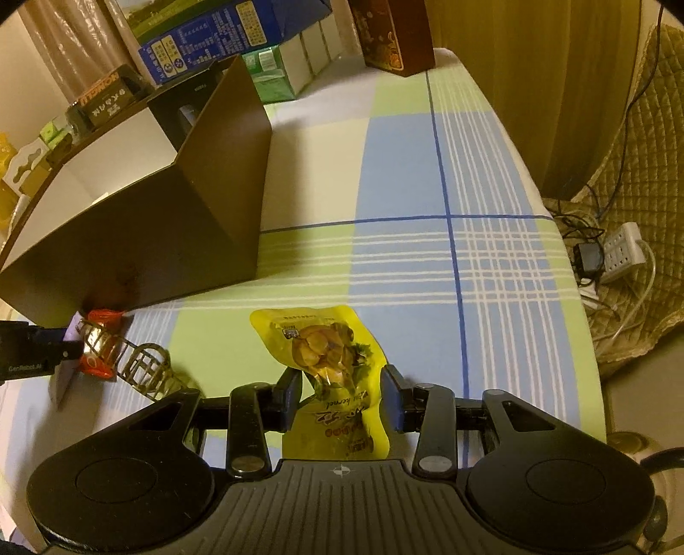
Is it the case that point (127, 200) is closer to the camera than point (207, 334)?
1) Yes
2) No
1

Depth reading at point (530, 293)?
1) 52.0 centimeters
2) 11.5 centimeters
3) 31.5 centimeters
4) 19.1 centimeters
4

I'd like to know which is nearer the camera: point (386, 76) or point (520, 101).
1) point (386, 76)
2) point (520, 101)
1

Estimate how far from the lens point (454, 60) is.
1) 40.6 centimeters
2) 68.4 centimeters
1

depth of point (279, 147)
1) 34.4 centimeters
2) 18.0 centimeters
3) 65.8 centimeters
1

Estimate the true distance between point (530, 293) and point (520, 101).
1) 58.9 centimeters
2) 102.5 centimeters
1

